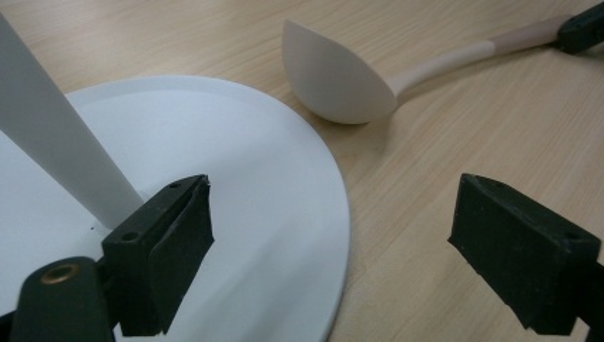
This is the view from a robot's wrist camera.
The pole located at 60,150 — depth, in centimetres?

10.1 cm

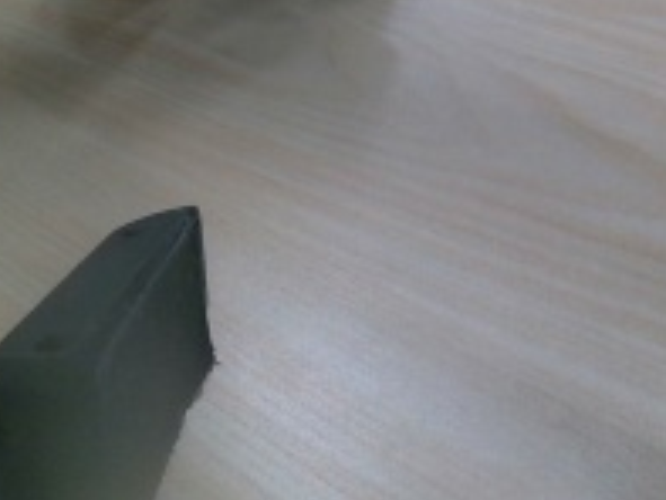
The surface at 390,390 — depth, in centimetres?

14.8 cm

